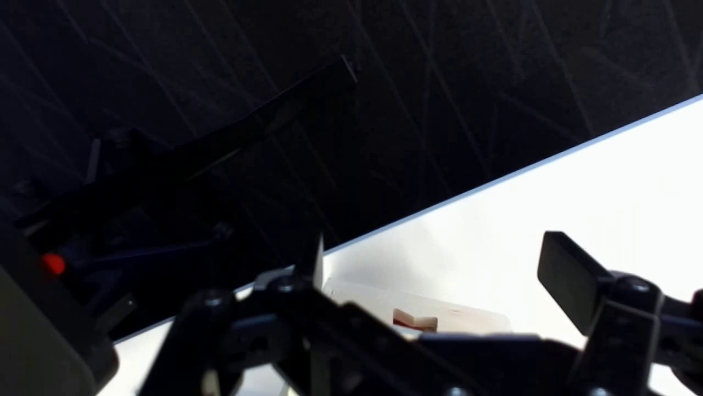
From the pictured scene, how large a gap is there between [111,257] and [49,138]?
42.5 centimetres

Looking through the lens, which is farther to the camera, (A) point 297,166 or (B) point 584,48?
(A) point 297,166

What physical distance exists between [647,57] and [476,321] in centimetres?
88.2

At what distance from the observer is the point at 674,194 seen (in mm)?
254

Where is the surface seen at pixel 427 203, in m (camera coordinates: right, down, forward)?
(0.186, 0.011, 1.065)

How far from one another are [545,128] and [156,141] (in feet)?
3.36

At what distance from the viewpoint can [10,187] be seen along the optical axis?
1253 mm

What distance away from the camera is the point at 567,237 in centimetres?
14.7

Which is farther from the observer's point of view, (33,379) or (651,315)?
(33,379)

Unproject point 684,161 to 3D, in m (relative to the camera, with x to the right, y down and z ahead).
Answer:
(0.199, -0.023, 0.246)

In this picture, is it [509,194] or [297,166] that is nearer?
[509,194]

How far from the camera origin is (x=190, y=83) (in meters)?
1.06

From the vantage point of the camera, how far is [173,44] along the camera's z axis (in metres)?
1.03

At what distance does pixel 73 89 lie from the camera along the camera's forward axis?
3.675 feet

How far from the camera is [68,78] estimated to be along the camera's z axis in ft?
3.64

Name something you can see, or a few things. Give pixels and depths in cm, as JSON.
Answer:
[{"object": "lid", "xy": [467, 314], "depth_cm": 29.9}]

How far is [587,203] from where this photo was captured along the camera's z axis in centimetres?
26.3

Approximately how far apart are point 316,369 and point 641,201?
25.3cm
